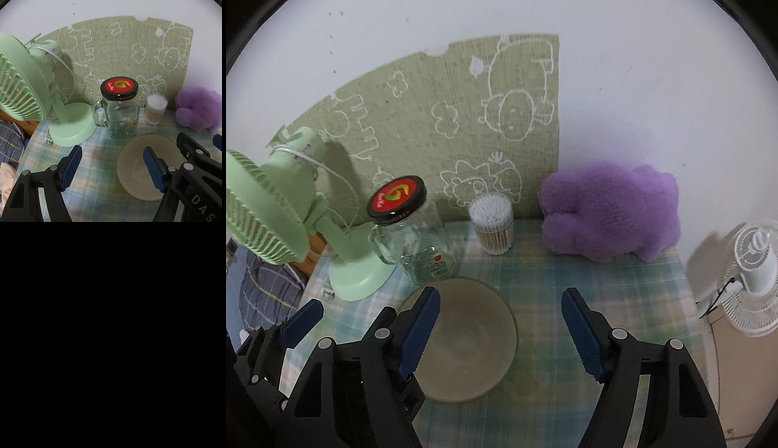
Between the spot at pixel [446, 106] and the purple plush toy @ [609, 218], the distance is two hundred fifty millimetres.
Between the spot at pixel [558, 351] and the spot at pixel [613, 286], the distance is one hundred fifteen millimetres.
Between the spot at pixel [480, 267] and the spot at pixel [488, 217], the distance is seventy-nine millimetres.
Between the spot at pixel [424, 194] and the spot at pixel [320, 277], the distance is three hundred thirty-five millimetres.
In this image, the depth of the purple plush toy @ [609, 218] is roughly two hundred thirty-nine millimetres.
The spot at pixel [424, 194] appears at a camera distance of two hundred ten millimetres.
